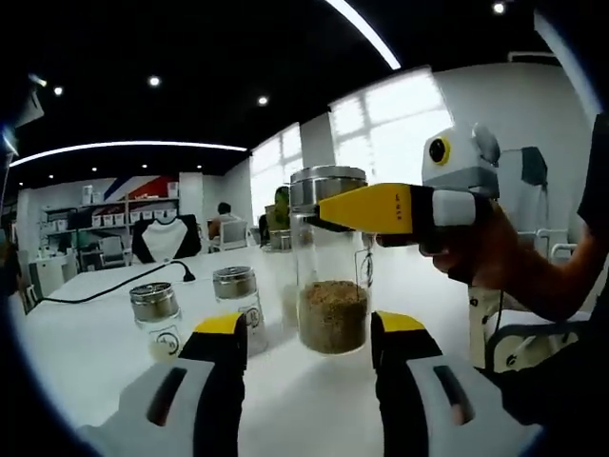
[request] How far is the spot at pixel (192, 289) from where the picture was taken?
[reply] The estimated depth of the spot at pixel (192, 289) from the camera is 0.39 metres.
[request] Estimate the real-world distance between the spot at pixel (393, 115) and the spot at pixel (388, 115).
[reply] The spot at pixel (393, 115) and the spot at pixel (388, 115) sit about 0.07 metres from each other.
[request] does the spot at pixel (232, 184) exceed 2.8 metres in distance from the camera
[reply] Yes.
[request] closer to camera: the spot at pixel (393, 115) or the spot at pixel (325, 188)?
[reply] In the depth comparison of the spot at pixel (393, 115) and the spot at pixel (325, 188), the closer one is the spot at pixel (325, 188).
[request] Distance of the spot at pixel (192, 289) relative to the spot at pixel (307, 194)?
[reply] The actual distance between the spot at pixel (307, 194) and the spot at pixel (192, 289) is close to 0.42 metres.
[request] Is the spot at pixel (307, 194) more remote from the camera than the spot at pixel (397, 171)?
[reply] No.
